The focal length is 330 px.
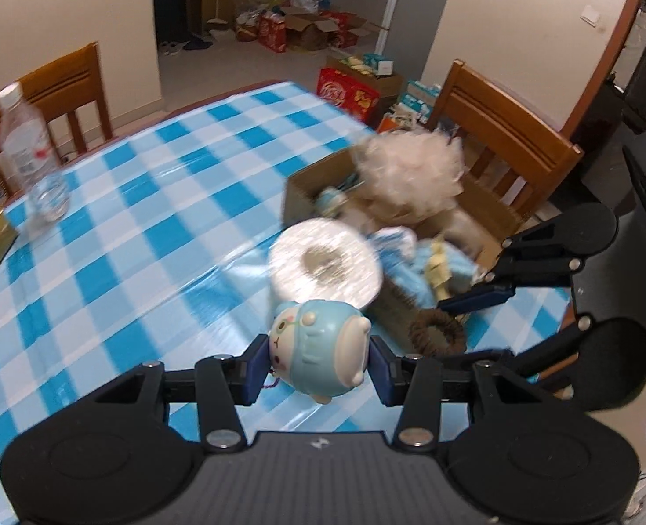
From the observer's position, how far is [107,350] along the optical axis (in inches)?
11.39

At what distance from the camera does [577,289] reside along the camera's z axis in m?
0.134

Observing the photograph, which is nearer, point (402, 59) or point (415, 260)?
point (415, 260)

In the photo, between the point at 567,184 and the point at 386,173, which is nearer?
the point at 386,173

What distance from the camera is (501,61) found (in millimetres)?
1260

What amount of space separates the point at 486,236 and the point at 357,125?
0.321m

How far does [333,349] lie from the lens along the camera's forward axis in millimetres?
121

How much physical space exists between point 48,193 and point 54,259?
97 millimetres

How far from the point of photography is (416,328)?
19.5 centimetres

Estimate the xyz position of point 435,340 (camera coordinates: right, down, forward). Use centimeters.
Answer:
(7.0, 4.8, 19.1)

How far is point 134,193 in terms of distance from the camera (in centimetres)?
41.6

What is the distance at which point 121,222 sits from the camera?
385mm

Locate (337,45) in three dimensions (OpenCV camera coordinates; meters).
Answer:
(0.155, -2.221, 2.836)

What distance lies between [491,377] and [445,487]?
0.049 meters

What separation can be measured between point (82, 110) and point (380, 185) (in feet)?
6.451

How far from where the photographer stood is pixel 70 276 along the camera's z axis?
32.6 cm

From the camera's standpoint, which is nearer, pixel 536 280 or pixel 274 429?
pixel 536 280

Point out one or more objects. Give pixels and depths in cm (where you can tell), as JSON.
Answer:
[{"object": "scrunchie", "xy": [438, 334], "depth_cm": 19.4}, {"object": "fluffy cream plush", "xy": [411, 171], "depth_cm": 36.5}, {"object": "water bottle", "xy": [29, 154]}, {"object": "white paper roll", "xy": [326, 264], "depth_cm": 27.9}, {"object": "cardboard box", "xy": [310, 189]}]
